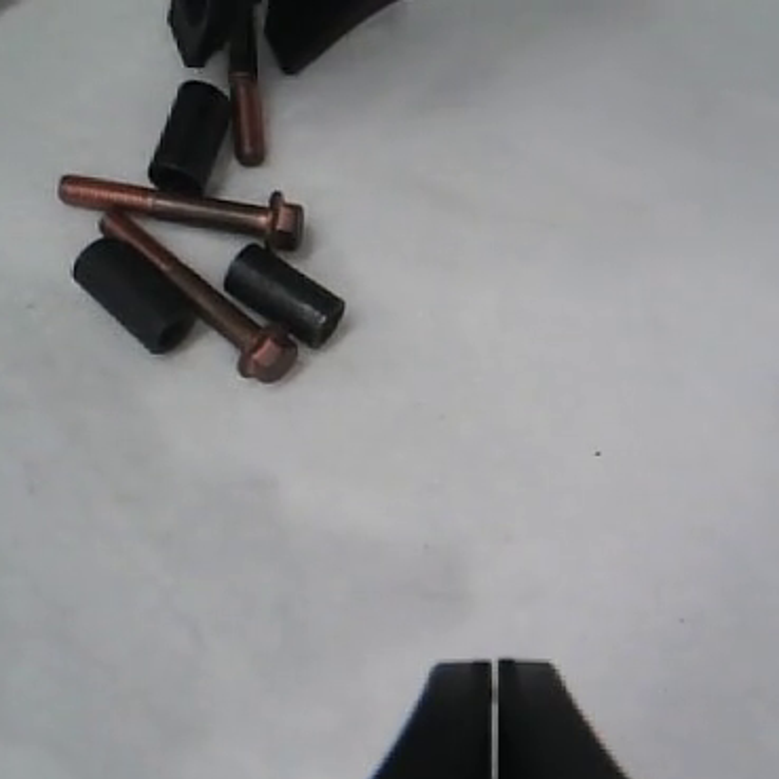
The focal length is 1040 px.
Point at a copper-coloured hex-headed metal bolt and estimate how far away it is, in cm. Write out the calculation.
Location: (267, 353)
Edges: (121, 211), (285, 375)
Size in pixels = √((285 − 121)² + (375 − 211)²) = 232 px
Physical size ≈ 7.3 cm
Depth = focal length × physical size / size in pixels = 1040 × 7.3 / 232 = 32.7 cm
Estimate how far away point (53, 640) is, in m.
0.29
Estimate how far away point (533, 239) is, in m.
0.36
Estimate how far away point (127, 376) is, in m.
0.32
